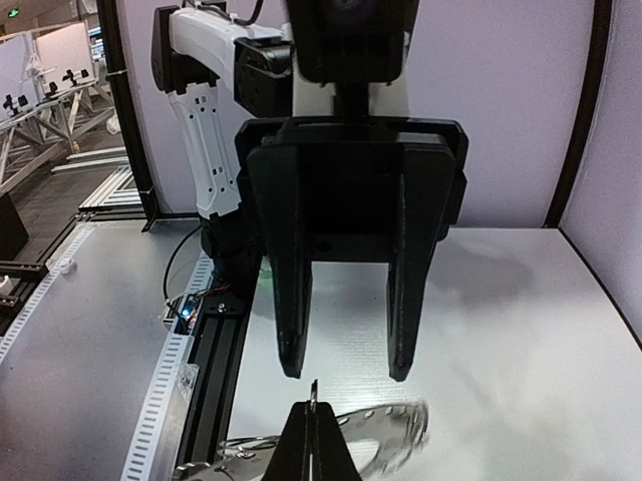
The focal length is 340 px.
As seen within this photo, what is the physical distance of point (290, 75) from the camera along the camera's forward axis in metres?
0.215

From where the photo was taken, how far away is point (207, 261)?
0.657 m

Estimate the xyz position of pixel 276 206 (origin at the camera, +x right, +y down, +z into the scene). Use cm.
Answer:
(-1.2, -1.1, 11.4)

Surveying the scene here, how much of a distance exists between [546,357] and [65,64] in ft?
16.712

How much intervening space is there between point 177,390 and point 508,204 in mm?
807

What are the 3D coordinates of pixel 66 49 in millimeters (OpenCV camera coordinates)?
(-3140, -2452, 3133)

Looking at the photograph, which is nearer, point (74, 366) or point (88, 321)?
point (74, 366)

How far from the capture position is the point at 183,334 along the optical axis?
0.508m

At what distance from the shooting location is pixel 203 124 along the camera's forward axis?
436 mm

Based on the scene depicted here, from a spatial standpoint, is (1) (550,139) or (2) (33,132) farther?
(2) (33,132)

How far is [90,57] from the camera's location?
3.485 m

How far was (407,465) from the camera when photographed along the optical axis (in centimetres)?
33.4

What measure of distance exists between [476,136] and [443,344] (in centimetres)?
44.8

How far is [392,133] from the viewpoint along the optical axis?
130 mm

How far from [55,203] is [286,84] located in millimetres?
3145

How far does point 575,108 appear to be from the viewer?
0.602m
